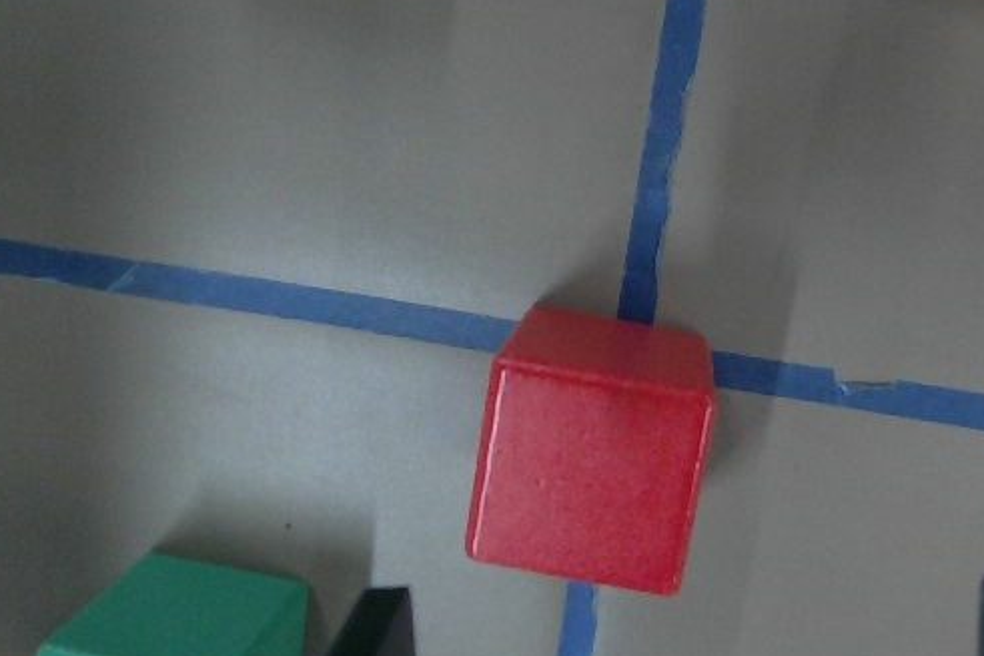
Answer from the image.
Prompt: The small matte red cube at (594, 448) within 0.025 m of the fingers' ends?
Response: No.

